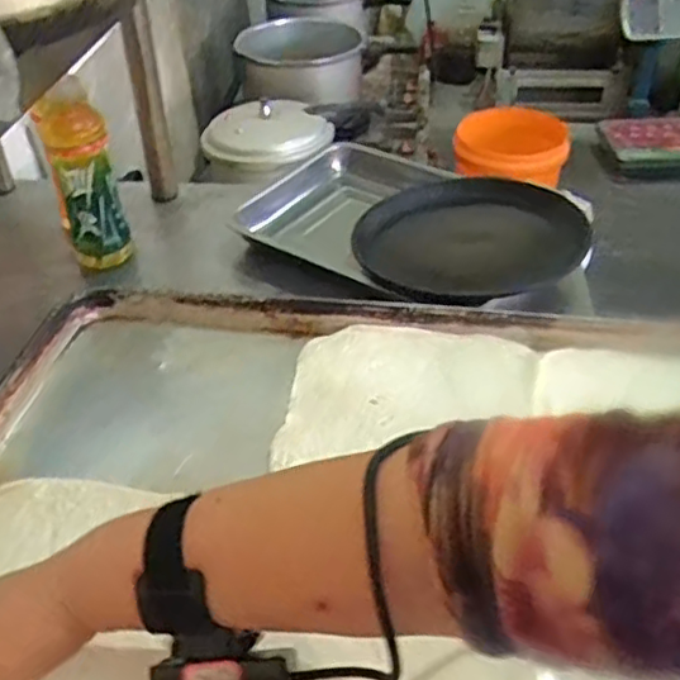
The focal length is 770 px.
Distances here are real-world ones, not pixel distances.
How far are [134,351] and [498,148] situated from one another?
5.706ft

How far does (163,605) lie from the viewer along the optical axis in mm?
359

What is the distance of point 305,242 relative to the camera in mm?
1005

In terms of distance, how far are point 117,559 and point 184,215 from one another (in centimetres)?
73.1

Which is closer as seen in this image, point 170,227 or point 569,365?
point 569,365

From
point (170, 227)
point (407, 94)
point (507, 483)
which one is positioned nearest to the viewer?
point (507, 483)

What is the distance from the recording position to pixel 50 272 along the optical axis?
0.95 meters

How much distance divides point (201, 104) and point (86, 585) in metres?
1.82

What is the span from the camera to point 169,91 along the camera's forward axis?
1945 mm

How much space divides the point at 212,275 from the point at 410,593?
696 mm

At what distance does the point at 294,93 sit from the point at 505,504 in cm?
180.2

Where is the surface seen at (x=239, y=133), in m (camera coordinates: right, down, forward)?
(-0.212, -0.436, 1.621)

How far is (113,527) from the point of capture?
38.3 centimetres

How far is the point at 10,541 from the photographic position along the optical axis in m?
0.48

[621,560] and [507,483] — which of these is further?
[507,483]

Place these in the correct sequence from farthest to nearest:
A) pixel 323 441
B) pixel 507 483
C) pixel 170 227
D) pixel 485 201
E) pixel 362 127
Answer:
1. pixel 362 127
2. pixel 170 227
3. pixel 485 201
4. pixel 323 441
5. pixel 507 483

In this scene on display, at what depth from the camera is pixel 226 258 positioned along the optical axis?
96.1 centimetres

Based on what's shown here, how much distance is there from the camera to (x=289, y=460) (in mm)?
537

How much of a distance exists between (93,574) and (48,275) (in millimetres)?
644

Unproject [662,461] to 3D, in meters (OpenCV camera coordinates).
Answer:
(0.110, 0.041, 0.264)

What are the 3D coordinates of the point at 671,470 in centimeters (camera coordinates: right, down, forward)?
(11.1, 4.4, 26.0)

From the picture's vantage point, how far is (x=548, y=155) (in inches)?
87.53

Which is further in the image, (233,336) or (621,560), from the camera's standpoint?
(233,336)
